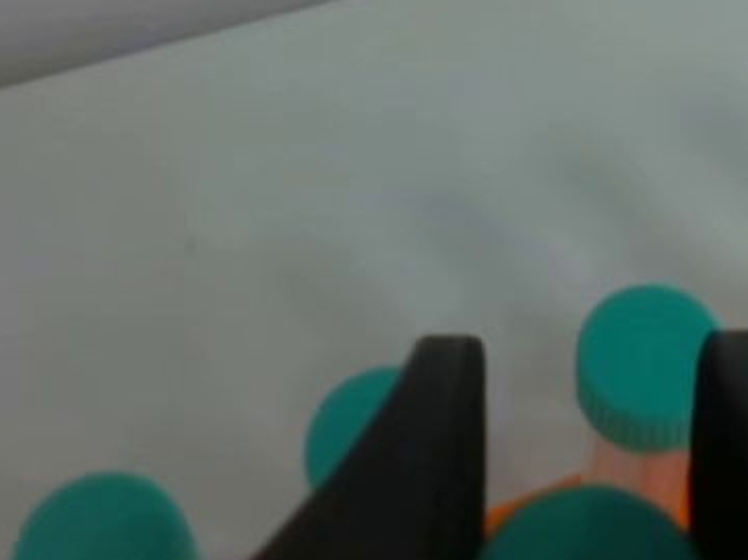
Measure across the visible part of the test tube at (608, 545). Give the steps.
Physical size ≈ 1.7 cm
Edge pixels: (484, 545), (691, 545)
Size in pixels = 691 - 484 = 207 px
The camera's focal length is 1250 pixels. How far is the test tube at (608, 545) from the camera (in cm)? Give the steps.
Depth = focal length × physical size / size in pixels = 1250 × 1.7 / 207 = 10.3 cm
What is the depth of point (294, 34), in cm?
36.0
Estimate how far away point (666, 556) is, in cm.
10.0
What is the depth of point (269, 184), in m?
0.324
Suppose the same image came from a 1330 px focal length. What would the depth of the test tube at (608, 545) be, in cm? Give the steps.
Depth = focal length × physical size / size in pixels = 1330 × 1.7 / 207 = 10.9 cm
